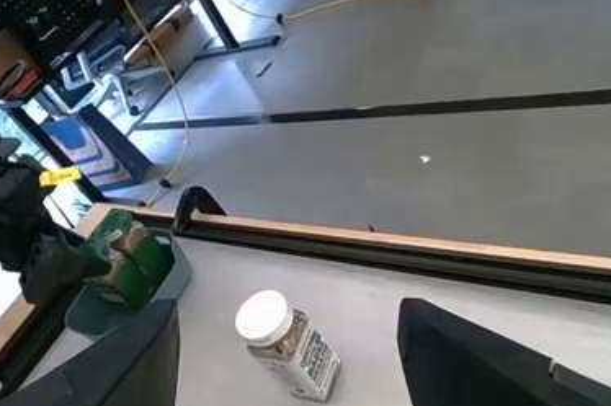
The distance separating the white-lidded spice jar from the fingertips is 0.308 meters.
